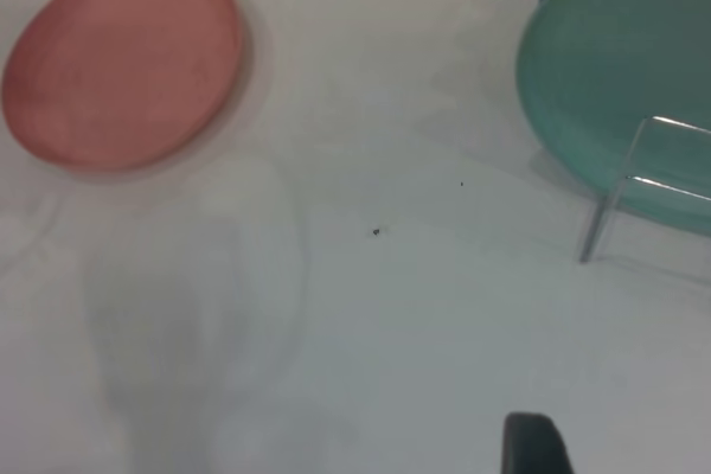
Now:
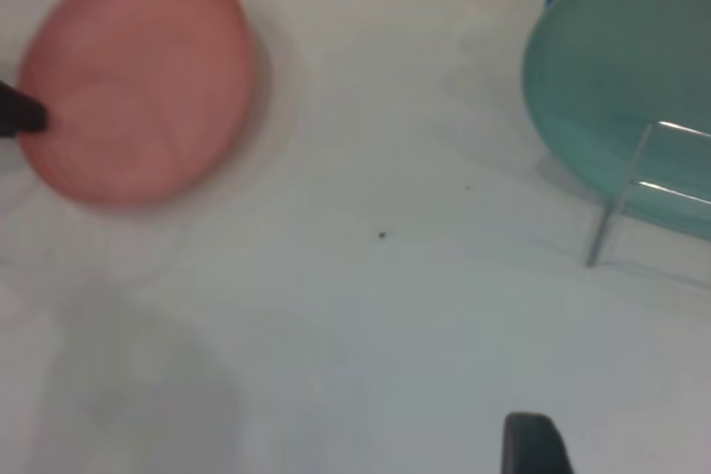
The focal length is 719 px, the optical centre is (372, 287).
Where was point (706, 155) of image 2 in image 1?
[701, 150]
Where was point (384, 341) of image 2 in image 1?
[378, 338]
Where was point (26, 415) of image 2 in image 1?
[17, 414]
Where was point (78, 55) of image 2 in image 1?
[68, 50]
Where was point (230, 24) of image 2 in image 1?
[222, 19]
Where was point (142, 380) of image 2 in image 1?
[135, 378]
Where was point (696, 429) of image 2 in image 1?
[690, 425]
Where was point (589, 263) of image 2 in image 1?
[583, 259]
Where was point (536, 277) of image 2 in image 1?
[530, 273]
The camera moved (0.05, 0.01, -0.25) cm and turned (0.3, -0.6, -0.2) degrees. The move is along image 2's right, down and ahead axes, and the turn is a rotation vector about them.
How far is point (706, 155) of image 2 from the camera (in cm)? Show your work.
In image 1: (701, 150)
Lens distortion: small
With the camera's turn undone = (701, 150) rotated by (-0.3, 0.6, 0.2) degrees = (710, 154)
Disparity in x = 710 - 706 = 4 px, too small to triangulate
Estimated depth ~ 42.7 cm
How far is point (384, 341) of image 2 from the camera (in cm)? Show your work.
In image 1: (378, 338)
Lens distortion: small
With the camera's turn undone = (378, 338) rotated by (-0.3, 0.6, 0.2) degrees = (385, 342)
Disparity in x = 385 - 384 = 1 px, too small to triangulate
Estimated depth ~ 45.7 cm
